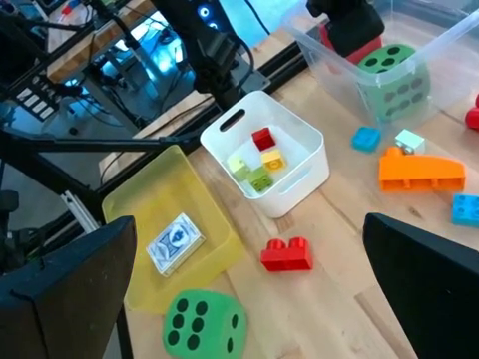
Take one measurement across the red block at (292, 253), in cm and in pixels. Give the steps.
True size ≈ 6.7 cm
Opposite edges: (260, 255), (311, 253)
Size in the image = √((311 − 260)² + (255 − 253)²) = 51 px
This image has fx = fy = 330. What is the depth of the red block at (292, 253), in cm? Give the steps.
Depth = focal length × true size ÷ size in the image = 330 × 6.7 ÷ 51 = 43.4 cm
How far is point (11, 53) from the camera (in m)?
2.154
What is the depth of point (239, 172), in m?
0.567
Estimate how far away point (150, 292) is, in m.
0.529
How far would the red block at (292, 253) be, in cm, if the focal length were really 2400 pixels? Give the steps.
Depth = focal length × true size ÷ size in the image = 2400 × 6.7 ÷ 51 = 315.3 cm
